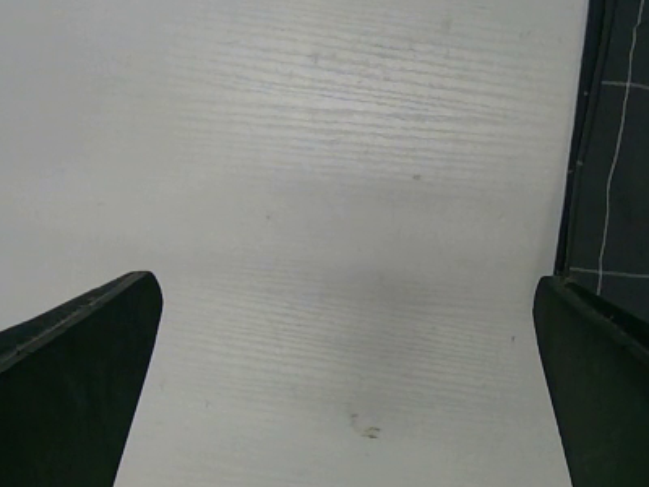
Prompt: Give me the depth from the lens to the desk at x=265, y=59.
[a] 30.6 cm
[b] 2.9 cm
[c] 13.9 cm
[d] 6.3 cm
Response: [a] 30.6 cm

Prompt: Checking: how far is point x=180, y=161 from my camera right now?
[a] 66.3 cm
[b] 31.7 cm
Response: [b] 31.7 cm

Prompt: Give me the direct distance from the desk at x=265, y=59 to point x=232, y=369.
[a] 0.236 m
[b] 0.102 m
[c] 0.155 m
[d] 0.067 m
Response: [c] 0.155 m

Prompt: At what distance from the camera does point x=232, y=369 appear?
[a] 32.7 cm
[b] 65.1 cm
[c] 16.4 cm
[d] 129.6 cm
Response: [a] 32.7 cm

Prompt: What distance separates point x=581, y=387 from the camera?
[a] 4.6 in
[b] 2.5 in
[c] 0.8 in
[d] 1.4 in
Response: [a] 4.6 in

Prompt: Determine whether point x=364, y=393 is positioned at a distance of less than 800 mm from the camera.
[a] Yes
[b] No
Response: [a] Yes

